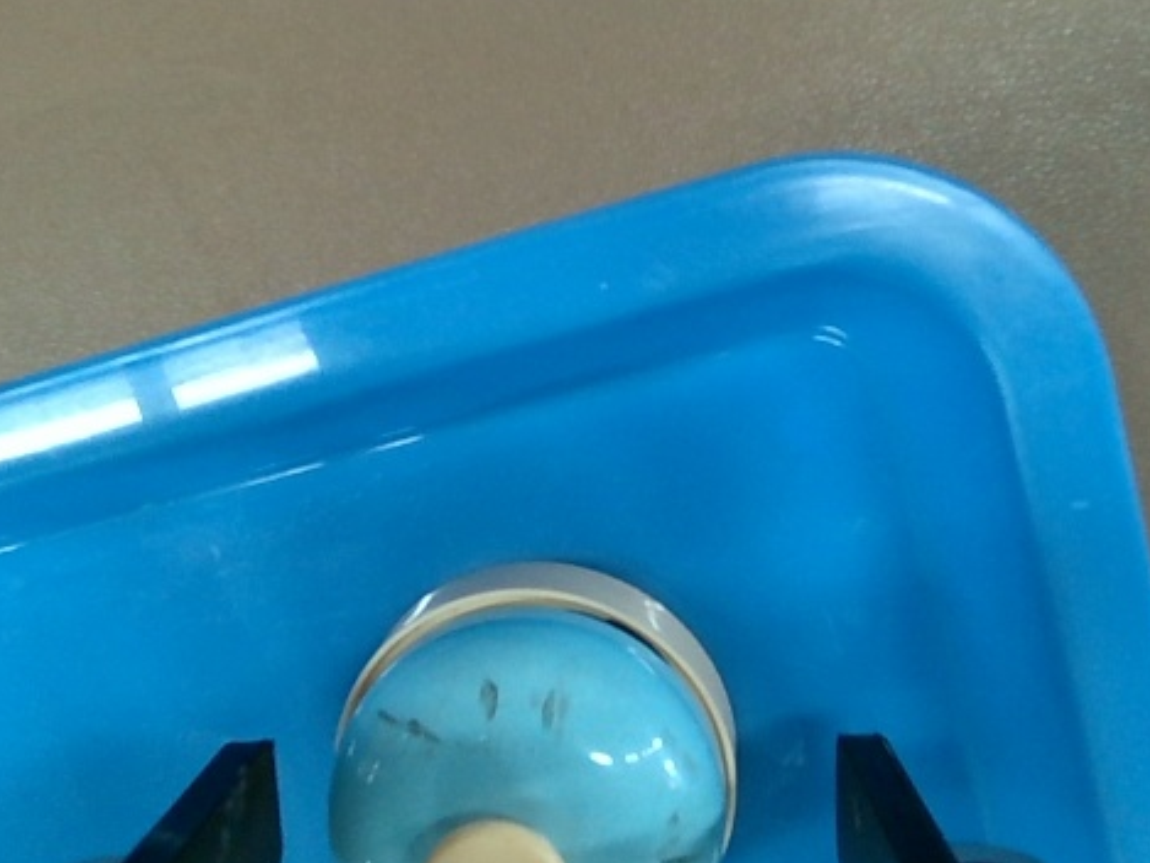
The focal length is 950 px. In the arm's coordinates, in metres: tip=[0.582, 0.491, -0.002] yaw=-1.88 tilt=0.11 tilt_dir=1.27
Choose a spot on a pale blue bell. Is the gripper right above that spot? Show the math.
Pale blue bell: at (535, 766)
Spot straight below the gripper: (556, 753)
Error right in the image ≈ 0.004 m
Error up in the image ≈ 0.018 m
Image right, in the arm's axes = (cos(yaw), sin(yaw)) = (cos(-1.88), sin(-1.88)) = (-0.304, -0.953)
Image up, in the arm's axes = (-sin(yaw), cos(yaw)) = (0.953, -0.304)
Move = error right × image right + error up × image up = 0.004 × (-0.304, -0.953) + 0.018 × (0.953, -0.304) = (0.016, -0.009) m
New position = tip + move = (0.582, 0.491) + (0.016, -0.009) = (0.598, 0.482) m
Length of the move = √(0.016² + (-0.009)²) = 0.018 m
Lined up (within 0.02 m)? 0.018 < 0.02, so yes
